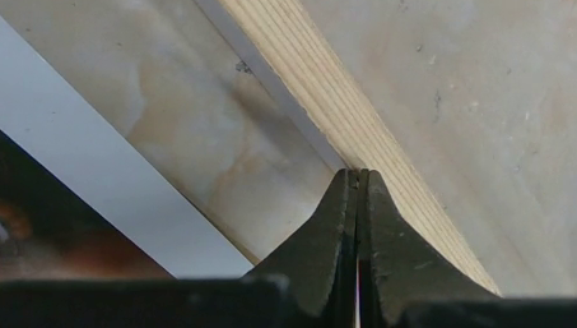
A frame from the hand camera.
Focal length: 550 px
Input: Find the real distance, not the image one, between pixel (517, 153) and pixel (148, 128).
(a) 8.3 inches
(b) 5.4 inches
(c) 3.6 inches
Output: b
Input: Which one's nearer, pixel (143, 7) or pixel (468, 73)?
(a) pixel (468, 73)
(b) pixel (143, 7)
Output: b
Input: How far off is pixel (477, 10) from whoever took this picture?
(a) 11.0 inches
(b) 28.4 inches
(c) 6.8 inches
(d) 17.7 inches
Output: c
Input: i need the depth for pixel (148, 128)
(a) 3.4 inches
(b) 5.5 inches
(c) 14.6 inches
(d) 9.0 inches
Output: b
